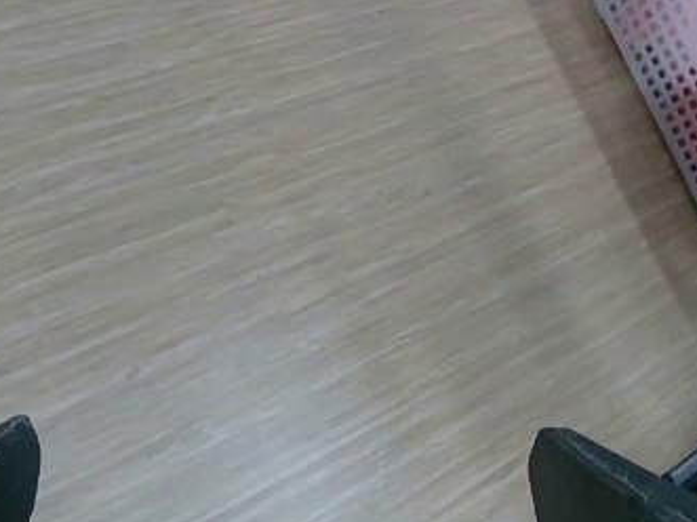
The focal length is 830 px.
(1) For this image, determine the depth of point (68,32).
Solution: 0.470 m
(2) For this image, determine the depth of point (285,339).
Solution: 0.476 m
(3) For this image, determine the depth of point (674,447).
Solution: 0.588 m
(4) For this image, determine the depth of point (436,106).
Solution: 0.576 m
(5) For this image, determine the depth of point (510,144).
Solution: 0.597 m
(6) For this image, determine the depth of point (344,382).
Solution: 0.485 m
